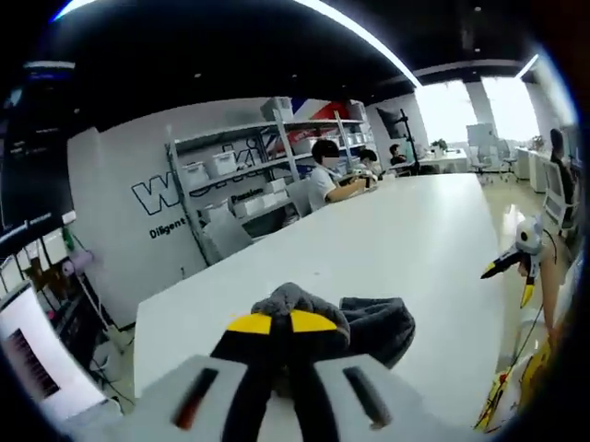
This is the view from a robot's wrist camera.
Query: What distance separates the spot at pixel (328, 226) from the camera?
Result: 0.92 m
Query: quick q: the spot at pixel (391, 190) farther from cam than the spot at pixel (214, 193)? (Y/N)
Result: N
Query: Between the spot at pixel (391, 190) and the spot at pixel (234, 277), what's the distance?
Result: 1.34 m
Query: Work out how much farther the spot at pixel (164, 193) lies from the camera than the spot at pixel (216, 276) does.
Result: 1.37 m
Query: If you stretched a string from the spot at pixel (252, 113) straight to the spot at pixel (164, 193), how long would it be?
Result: 1.82 m
